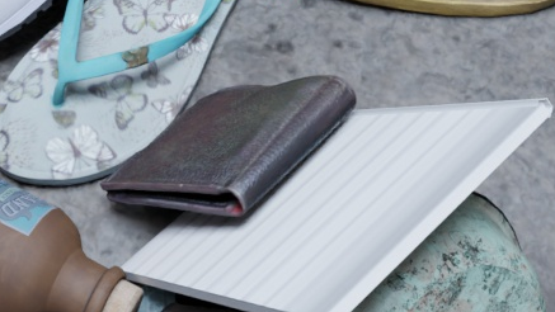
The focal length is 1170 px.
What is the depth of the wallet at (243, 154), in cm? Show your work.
Edges: (101, 186), (356, 96)
Real size ≈ 14.5 cm
Size in pixels = √((356 − 101)² + (186 − 96)²) = 270 px
Depth = focal length × real size / size in pixels = 1170 × 14.5 / 270 = 62.8 cm
